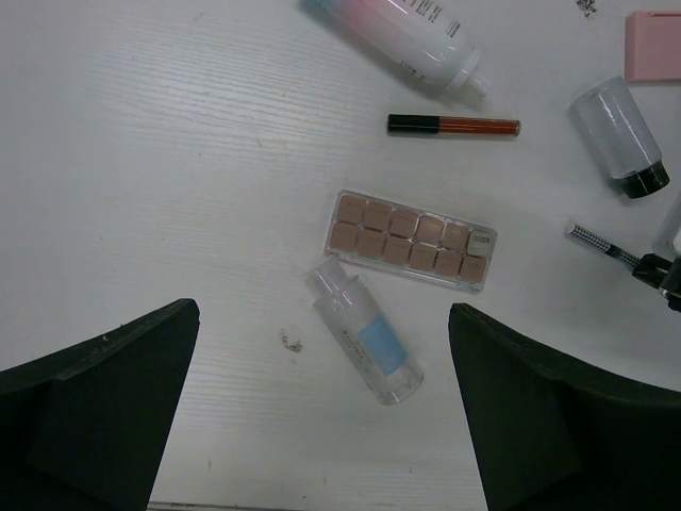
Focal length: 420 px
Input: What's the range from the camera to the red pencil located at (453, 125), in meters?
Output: 0.314 m
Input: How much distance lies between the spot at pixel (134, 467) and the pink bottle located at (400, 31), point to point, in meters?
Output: 0.286 m
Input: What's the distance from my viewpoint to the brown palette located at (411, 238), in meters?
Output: 0.318 m
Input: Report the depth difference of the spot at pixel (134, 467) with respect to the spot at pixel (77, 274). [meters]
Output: -0.203 m
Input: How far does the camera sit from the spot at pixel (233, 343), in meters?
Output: 0.323 m
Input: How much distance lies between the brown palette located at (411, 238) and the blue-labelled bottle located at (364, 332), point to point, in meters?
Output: 0.081 m
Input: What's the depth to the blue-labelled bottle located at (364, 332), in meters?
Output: 0.291 m
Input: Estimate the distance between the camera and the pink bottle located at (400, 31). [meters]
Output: 0.277 m
